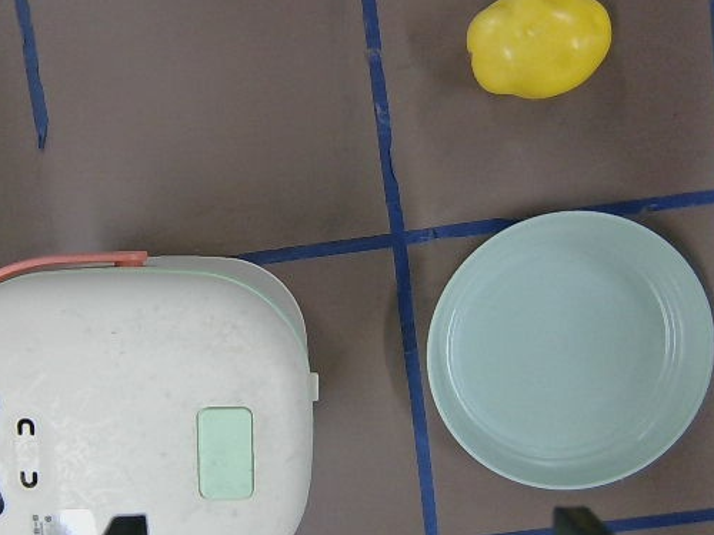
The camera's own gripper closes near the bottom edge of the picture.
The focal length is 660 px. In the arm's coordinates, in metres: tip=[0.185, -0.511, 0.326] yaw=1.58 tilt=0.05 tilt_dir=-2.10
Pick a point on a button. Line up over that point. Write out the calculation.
Button: at (226, 427)
Spot straight below the gripper: (334, 334)
Offset right in the picture ≈ -0.052 m
Offset up in the picture ≈ -0.017 m
Picture right, in the arm's axes = (cos(yaw), sin(yaw)) = (cos(1.58), sin(1.58)) = (-0.009, 1.000)
Picture up, in the arm's axes = (-sin(yaw), cos(yaw)) = (-1.000, -0.009)
Move = offset right · picture right + offset up · picture up = -0.052 · (-0.009, 1.000) + (-0.017) · (-1.000, -0.009) = (0.017, -0.052) m
Goal = tip + move = (0.185, -0.511) + (0.017, -0.052) = (0.202, -0.563) m
Distance to move = √(0.017² + (-0.052)²) = 0.055 m
Lined up before the move (within 0.02 m)? 0.055 ≥ 0.02, so no
